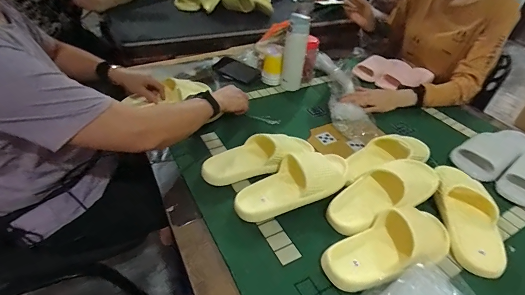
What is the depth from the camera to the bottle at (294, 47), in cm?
96.6
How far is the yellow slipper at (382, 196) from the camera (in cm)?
62.6
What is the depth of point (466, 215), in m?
0.587
